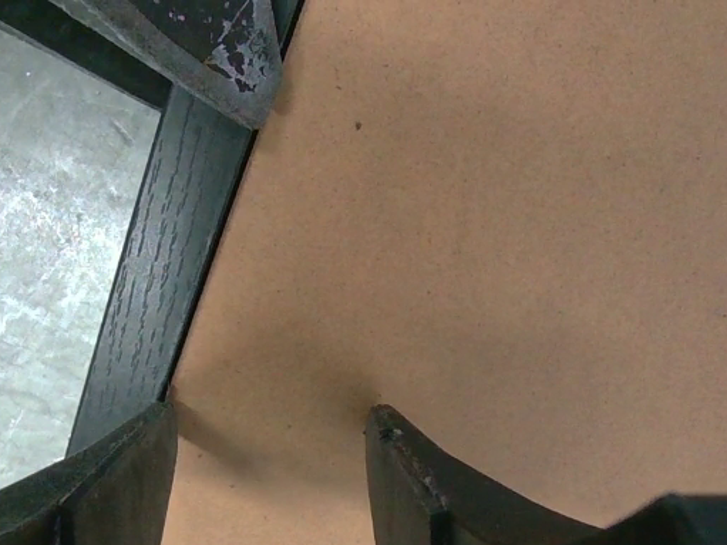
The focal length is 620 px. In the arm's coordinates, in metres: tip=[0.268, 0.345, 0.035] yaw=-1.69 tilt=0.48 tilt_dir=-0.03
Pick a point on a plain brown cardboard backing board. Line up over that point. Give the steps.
Plain brown cardboard backing board: pixel (552, 248)
Spot straight below the gripper: (273, 401)
Gap right in the image ≈ 0.064 m
Gap up in the image ≈ 0.040 m
Image right, in the arm's axes = (cos(yaw), sin(yaw)) = (cos(-1.69), sin(-1.69)) = (-0.119, -0.993)
Image up, in the arm's axes = (-sin(yaw), cos(yaw)) = (0.993, -0.119)
Move = gap right × image right + gap up × image up = 0.064 × (-0.119, -0.993) + 0.040 × (0.993, -0.119) = (0.032, -0.068) m
New position = tip + move = (0.268, 0.345) + (0.032, -0.068) = (0.300, 0.277) m
Length of the move = √(0.032² + (-0.068)²) = 0.075 m
Lined up already (within 0.02 m)? 0.075 ≥ 0.02, so no
